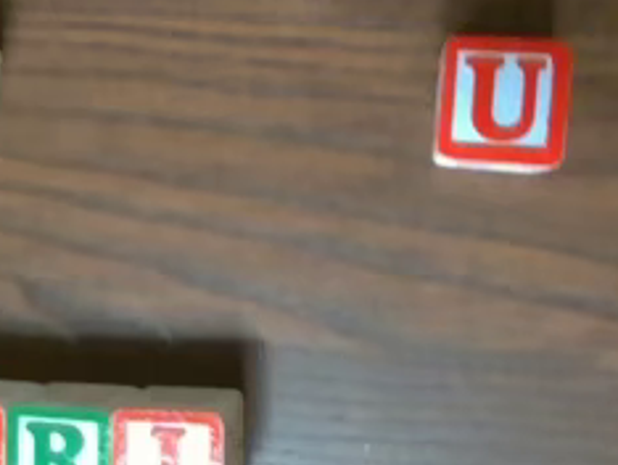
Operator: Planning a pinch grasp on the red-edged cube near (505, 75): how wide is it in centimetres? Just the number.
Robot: 3.0
